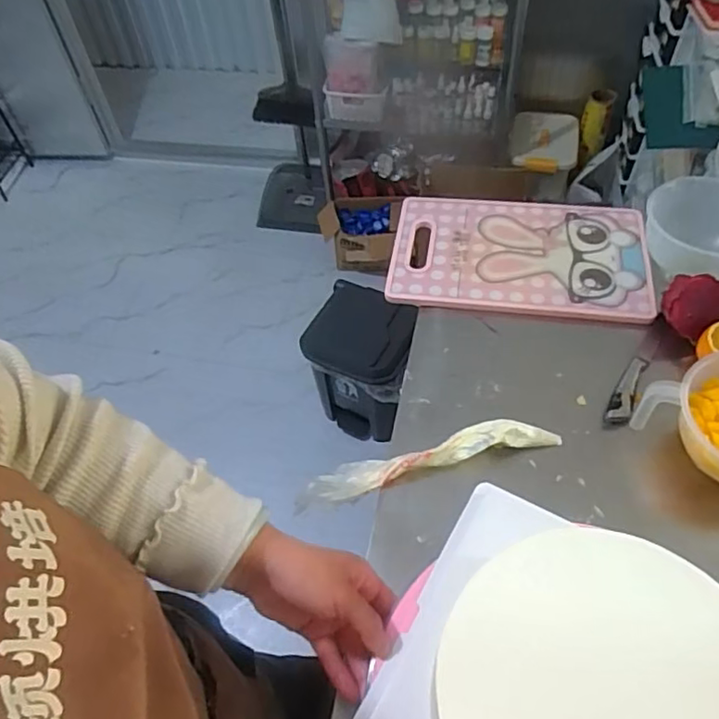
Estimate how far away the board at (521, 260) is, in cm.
86.6
